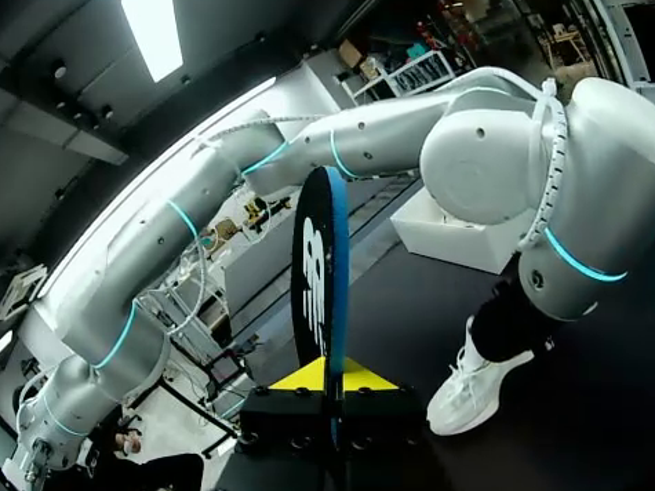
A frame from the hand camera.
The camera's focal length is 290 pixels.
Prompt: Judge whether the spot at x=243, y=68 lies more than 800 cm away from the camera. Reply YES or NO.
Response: NO.

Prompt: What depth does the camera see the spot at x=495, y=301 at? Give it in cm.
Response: 27.9

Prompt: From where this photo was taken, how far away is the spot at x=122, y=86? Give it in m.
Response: 2.568

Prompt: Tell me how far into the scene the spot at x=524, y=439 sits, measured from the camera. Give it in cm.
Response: 29.3

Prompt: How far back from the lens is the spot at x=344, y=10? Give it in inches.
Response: 131.4

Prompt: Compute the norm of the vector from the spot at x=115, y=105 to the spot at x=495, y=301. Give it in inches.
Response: 175.8

